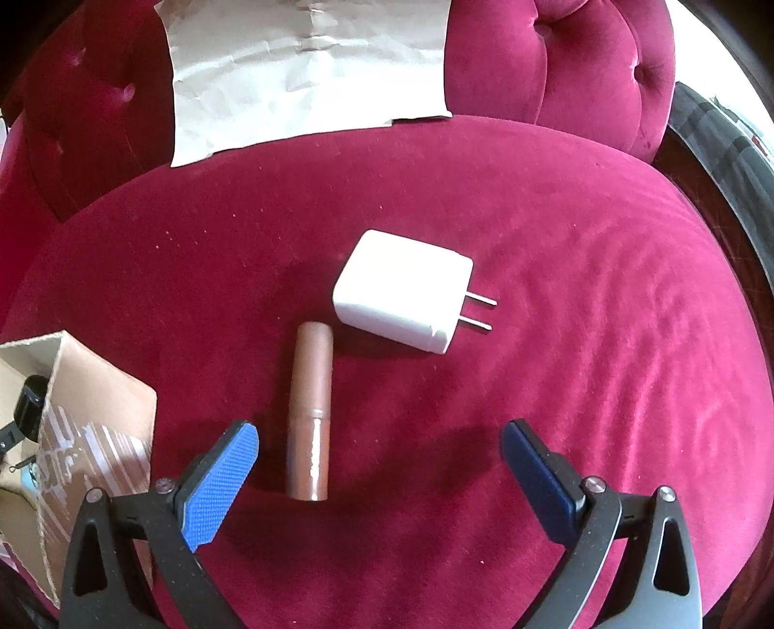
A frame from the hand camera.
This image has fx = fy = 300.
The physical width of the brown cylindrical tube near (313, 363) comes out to 0.6 inches.
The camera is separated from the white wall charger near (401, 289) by 4.6 inches.
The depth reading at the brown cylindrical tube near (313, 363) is 4.7 inches.
